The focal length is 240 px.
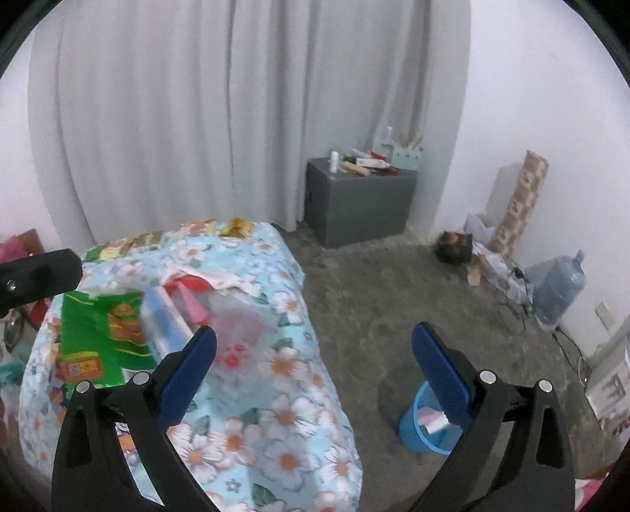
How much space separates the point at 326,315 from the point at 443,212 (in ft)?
3.217

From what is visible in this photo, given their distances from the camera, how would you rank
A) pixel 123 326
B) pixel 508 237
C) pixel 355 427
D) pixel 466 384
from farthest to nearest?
pixel 508 237
pixel 355 427
pixel 123 326
pixel 466 384

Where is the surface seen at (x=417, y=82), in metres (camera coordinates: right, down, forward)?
(0.662, -1.118, 1.125)

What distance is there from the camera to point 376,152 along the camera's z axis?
4.302 ft

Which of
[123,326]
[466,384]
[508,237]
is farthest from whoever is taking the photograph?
[508,237]

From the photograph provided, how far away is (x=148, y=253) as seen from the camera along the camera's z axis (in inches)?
17.98

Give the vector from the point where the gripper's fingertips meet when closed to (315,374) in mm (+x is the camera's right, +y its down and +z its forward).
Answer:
(2, 116, 168)

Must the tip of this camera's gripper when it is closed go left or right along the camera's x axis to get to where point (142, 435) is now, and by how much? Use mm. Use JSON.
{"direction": "left", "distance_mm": 46}

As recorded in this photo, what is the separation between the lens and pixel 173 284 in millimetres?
298

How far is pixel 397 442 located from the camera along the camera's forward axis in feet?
1.905

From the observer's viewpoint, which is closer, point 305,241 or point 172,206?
point 172,206

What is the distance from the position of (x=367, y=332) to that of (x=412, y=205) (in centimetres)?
94.3

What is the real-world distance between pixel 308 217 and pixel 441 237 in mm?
853

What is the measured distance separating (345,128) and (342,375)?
1259mm

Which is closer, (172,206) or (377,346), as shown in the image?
(377,346)

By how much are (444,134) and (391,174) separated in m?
0.418

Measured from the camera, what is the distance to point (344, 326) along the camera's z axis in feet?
3.119

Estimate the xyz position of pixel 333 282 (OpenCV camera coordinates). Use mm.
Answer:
(97, 105, 1146)

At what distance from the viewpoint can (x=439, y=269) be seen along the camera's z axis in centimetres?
126.2

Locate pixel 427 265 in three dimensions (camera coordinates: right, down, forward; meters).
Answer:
(0.653, 0.033, 1.282)

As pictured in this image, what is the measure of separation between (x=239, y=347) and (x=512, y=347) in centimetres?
123.2

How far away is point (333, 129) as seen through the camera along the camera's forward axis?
123.3 centimetres

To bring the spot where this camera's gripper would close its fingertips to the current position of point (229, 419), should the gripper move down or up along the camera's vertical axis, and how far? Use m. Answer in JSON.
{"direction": "down", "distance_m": 0.152}

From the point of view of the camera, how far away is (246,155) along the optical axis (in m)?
1.068

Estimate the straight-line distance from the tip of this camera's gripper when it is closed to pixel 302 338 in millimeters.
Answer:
229

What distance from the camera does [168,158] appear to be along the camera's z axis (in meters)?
0.911

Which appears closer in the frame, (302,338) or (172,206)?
(302,338)
